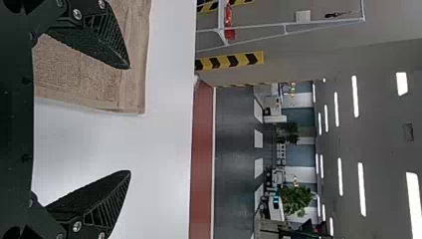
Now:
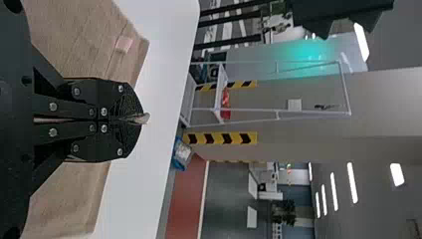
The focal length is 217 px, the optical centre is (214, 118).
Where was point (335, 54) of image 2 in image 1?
out of view
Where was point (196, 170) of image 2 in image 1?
[205, 98]
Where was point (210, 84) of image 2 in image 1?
[210, 3]
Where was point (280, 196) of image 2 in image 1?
[284, 119]
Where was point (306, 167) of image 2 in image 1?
[309, 90]
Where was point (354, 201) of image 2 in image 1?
[356, 116]
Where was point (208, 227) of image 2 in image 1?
[221, 150]
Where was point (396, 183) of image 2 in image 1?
[400, 93]
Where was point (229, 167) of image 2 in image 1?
[235, 94]
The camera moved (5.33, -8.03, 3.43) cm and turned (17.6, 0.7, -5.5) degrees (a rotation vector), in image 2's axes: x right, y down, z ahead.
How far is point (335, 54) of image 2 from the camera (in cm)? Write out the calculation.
Same point in image 1: out of view, so can't triangulate
Estimated depth ≈ 235.2 cm
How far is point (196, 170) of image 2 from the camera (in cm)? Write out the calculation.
Same point in image 1: (205, 98)
Lens distortion: small
Corrected for the turn = (205, 98) rotated by (-17.6, -0.7, 5.5) degrees = (201, 164)
Parallax in y = 164 − 170 = -6 px, too small to triangulate
Estimated depth ≈ 272.7 cm
